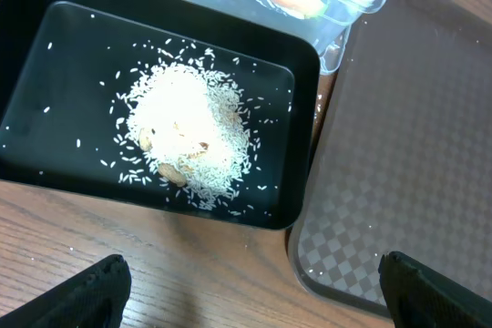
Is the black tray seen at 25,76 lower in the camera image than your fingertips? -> no
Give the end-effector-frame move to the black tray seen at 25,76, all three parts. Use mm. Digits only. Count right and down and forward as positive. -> (-199, -29, 192)
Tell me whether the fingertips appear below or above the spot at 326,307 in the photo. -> above
